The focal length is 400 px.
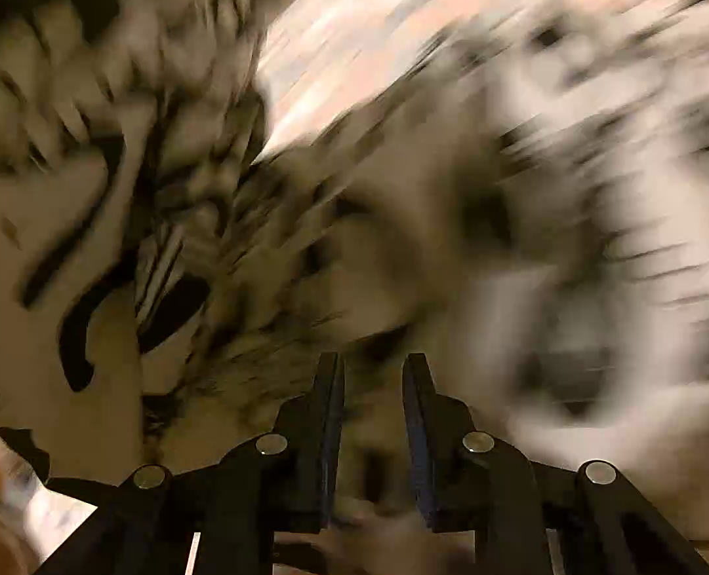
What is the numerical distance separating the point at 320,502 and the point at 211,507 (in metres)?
0.020

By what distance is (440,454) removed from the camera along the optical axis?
0.248 feet

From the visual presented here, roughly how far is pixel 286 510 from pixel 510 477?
0.042 m

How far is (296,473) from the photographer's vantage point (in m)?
0.075

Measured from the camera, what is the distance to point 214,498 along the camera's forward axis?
0.064 metres

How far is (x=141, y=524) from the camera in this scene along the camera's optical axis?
5.5 centimetres

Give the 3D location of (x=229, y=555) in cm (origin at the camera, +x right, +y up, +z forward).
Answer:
(-2.0, -4.2, 5.1)

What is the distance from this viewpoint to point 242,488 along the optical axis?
2.61 inches

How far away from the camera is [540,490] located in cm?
6.5

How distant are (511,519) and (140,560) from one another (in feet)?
0.199

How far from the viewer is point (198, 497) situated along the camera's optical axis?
0.225 feet

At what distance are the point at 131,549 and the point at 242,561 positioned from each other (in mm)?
20

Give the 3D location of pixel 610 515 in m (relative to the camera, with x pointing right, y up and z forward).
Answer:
(0.043, -0.040, 0.051)

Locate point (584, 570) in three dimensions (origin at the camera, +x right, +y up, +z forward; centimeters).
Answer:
(3.8, -4.9, 4.8)

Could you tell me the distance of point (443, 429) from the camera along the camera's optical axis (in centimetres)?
8.3

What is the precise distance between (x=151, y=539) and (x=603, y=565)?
0.073 metres

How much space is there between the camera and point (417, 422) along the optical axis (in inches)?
3.60
